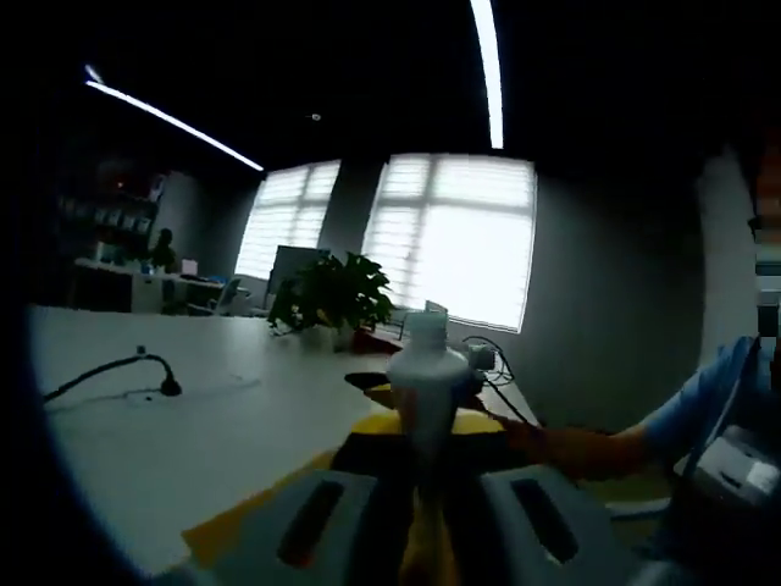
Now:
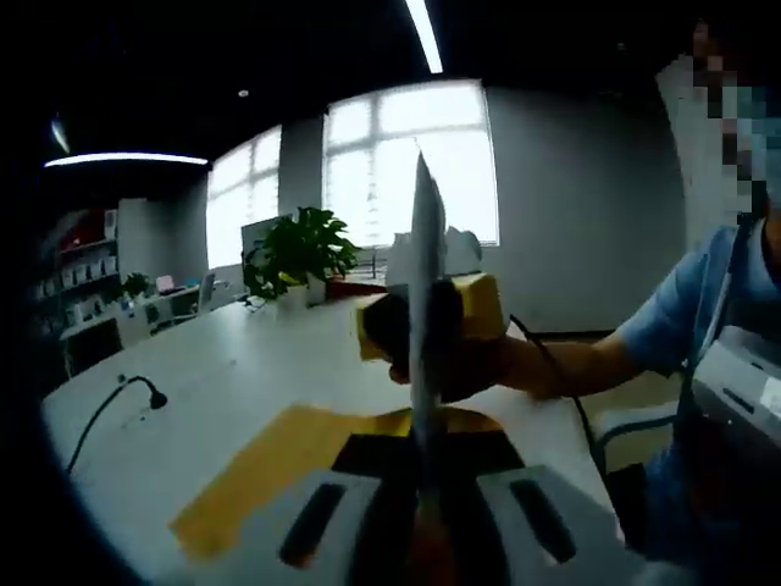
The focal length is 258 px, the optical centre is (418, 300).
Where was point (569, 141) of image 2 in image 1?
[606, 239]
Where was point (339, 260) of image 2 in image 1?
[374, 314]
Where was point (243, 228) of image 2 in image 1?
[280, 248]
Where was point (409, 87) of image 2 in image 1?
[468, 157]
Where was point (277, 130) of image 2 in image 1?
[336, 164]
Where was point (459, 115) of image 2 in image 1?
[508, 195]
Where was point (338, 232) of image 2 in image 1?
[380, 287]
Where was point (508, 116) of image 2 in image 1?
[556, 207]
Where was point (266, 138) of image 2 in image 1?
[324, 168]
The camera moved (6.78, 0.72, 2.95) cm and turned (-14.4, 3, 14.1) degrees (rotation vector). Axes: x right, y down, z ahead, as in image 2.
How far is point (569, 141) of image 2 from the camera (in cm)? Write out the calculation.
Same point in image 1: (606, 239)
Lens distortion: too large to triangulate
Depth ≈ 178.4 cm
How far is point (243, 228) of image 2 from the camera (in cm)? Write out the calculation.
Same point in image 1: (280, 248)
Lens distortion: too large to triangulate
Depth ≈ 243.6 cm
